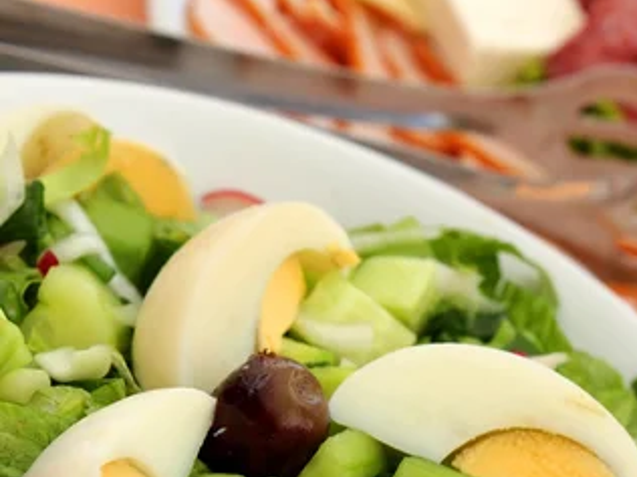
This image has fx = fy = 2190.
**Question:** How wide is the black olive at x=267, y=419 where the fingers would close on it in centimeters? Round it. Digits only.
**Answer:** 2

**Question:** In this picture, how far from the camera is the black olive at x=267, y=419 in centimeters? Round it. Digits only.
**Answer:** 35

